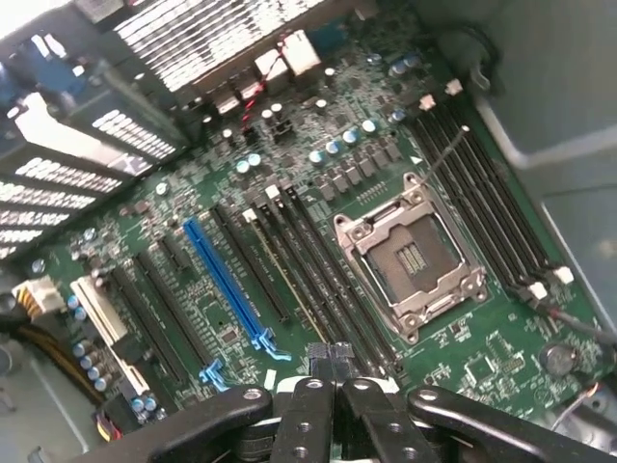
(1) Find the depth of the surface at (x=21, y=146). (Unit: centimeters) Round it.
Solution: 15 centimeters or so.
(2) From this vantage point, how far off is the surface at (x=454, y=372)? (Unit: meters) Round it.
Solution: Roughly 0.26 meters from the viewpoint.
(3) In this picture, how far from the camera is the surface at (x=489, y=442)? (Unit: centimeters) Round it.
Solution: That's 8 centimeters.
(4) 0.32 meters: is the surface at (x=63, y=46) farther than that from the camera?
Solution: No.
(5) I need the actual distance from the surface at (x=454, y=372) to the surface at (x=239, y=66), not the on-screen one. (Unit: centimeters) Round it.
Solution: 25 centimeters
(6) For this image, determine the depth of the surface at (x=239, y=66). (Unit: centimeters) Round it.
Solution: 23 centimeters or so.
